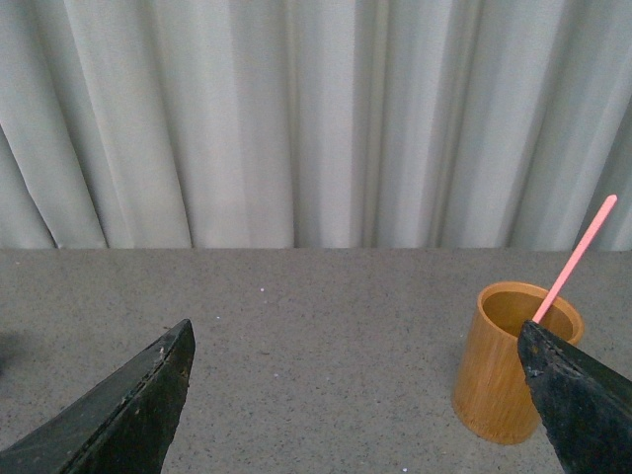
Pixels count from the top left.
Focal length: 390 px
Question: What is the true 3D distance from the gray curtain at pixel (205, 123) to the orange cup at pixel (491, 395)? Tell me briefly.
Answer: Around 485 mm, point to point.

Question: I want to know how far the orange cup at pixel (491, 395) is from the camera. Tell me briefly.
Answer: 339 mm.

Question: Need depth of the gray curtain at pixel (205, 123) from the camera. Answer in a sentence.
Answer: The gray curtain at pixel (205, 123) sits about 559 mm away.

